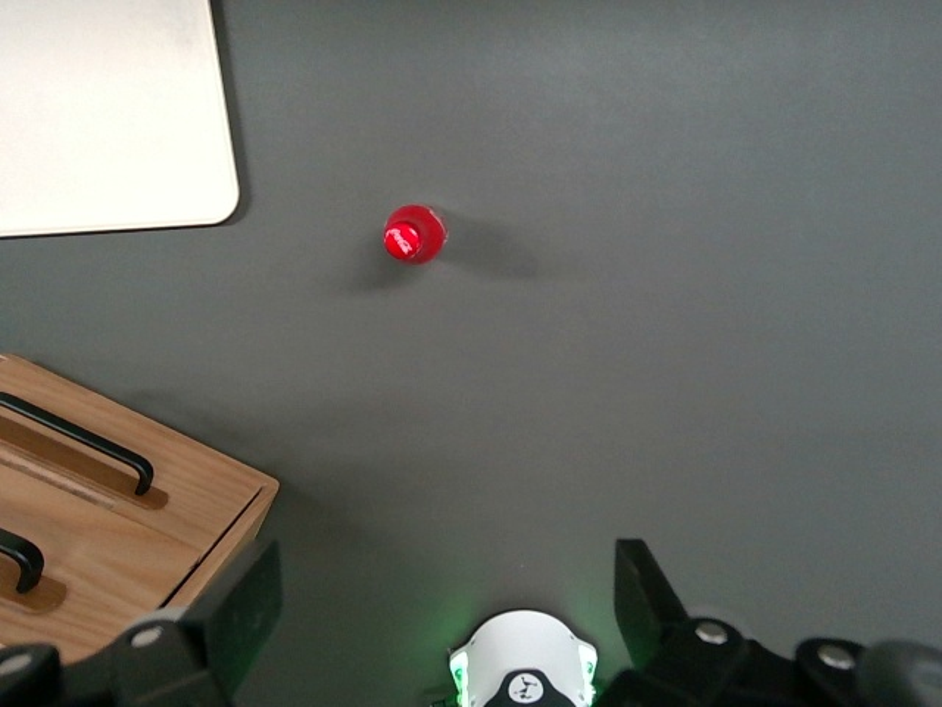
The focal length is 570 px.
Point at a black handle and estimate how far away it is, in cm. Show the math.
Pixel: (18, 548)
Opposite edges: (13, 533), (34, 585)
Span in pixels = sqrt((34 - 13)**2 + (585 - 533)**2) = 56 px
Actual span ~ 4.0 cm
Distance = focal length * actual span / span in pixels = 570 * 4.0 / 56 = 40.7 cm
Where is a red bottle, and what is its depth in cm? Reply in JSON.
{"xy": [417, 234], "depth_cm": 43.0}
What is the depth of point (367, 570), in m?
0.714
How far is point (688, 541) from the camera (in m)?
0.707
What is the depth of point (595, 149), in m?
0.589
